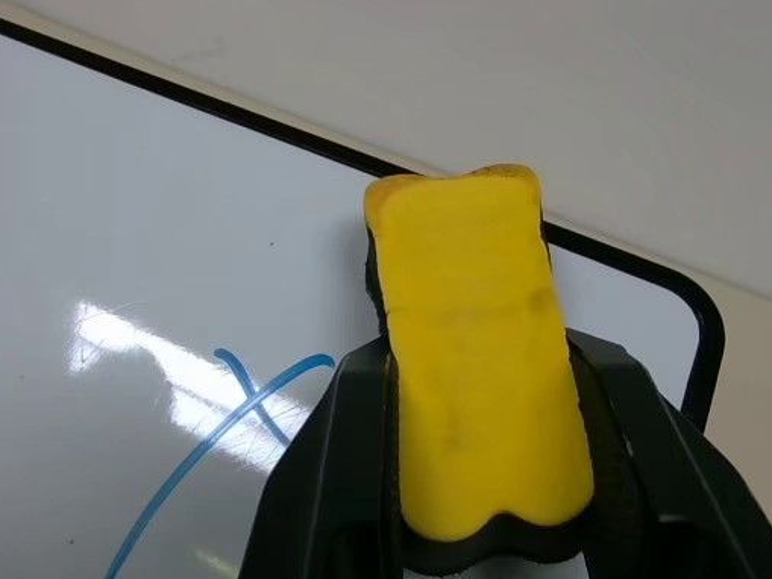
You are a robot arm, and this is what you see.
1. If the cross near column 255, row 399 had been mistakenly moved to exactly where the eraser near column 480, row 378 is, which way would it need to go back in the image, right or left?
left
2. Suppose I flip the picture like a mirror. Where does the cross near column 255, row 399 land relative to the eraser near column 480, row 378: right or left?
right
